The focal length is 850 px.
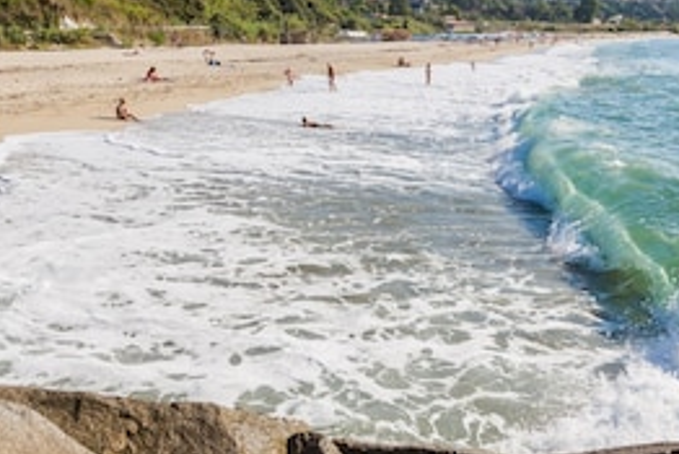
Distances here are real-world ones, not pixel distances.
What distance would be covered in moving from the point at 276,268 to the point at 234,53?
4724 centimetres

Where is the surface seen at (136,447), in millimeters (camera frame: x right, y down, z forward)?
(-876, 959, 3751)

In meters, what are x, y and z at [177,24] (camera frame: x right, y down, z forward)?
(-11.77, -14.87, 63.26)

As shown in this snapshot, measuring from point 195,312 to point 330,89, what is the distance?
27.7 meters

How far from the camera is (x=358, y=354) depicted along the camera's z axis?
7062mm

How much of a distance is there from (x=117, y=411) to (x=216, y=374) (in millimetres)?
2756

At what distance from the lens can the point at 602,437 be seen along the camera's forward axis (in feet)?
18.6

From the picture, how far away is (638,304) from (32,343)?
581cm

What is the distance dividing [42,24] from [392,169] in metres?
37.4

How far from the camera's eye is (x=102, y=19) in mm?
54122

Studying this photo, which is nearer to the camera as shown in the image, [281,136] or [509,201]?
[509,201]

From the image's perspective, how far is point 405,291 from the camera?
8.67 metres

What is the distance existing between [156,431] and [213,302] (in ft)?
14.4

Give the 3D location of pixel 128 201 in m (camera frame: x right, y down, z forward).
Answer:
(-3.03, -0.37, 12.52)

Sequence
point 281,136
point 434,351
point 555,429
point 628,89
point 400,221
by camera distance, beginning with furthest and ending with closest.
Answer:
point 628,89 > point 281,136 > point 400,221 > point 434,351 > point 555,429

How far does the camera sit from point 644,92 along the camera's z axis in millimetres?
37697

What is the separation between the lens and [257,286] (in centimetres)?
870

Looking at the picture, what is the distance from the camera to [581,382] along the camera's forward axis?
261 inches

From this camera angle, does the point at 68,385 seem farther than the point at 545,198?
No

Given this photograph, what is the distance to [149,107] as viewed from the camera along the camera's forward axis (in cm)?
2533

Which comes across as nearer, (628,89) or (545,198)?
(545,198)

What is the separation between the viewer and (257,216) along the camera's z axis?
11.8 metres

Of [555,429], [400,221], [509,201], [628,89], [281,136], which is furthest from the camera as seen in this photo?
[628,89]
